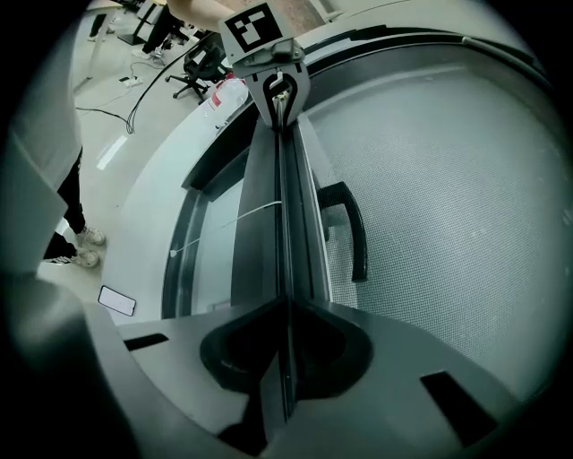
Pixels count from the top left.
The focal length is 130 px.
Which one's further back, point <176, 293> or point <382, 292>?
Answer:
point <176, 293>
Range to point <351, 300> (centimeters)?
Answer:
14.3 centimeters
Could you estimate how far point <269, 112> is from the camera (centimeters)?
Answer:
17.9 centimeters
please estimate depth for point <192, 174>
[centimeters]
Answer:
57.4 centimeters
If you measured from the camera, would point <412, 242> or point <328, 131> be closer?
Answer:
point <412, 242>
I'd like to know the distance between point <351, 300> and point <412, 242>. [centimeters]
Answer:
10.0 centimeters
What's the as-the-crow-flies distance from point <382, 292> to point <192, 174> (centimeters)?
Answer:
82.4 centimeters
What distance separates point <176, 293> from point <328, 131> (centimeters)?
Answer:
83.5 centimeters
